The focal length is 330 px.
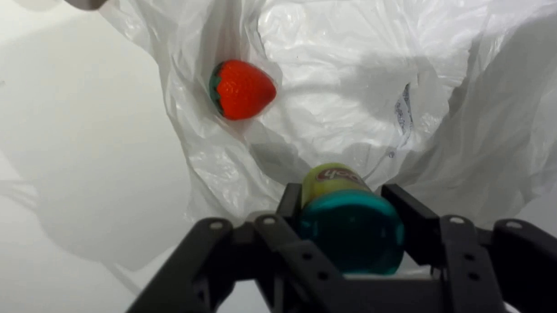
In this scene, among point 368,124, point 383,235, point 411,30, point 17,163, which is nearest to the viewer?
point 383,235

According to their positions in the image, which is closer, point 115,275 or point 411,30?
point 411,30

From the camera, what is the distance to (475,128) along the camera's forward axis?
25.8cm

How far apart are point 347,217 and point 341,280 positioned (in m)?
0.057

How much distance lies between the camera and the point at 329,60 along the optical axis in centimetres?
26.2

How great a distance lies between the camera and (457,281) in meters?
0.085

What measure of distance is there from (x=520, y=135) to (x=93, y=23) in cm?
33.7

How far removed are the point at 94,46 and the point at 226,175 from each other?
0.163 m

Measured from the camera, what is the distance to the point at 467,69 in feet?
0.828

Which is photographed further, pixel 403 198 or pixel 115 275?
pixel 115 275

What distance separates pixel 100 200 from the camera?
0.347m

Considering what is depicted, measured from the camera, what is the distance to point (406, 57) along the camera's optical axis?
24.9 cm

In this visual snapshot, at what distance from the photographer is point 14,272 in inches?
16.05

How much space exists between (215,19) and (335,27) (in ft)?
0.295

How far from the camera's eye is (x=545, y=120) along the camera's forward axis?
21.9 centimetres

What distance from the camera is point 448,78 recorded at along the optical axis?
0.843 ft

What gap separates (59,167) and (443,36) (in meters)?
0.365

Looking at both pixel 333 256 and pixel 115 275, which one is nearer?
pixel 333 256

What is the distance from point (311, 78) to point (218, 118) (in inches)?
3.26

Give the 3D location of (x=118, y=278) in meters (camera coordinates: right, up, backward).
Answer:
(-0.189, -0.145, -0.396)

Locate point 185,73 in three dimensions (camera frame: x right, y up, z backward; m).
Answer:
(-0.059, 0.053, -0.212)

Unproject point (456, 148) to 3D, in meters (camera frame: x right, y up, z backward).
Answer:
(0.145, 0.007, -0.270)

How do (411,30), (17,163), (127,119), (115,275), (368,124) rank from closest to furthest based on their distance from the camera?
(411,30)
(368,124)
(127,119)
(17,163)
(115,275)
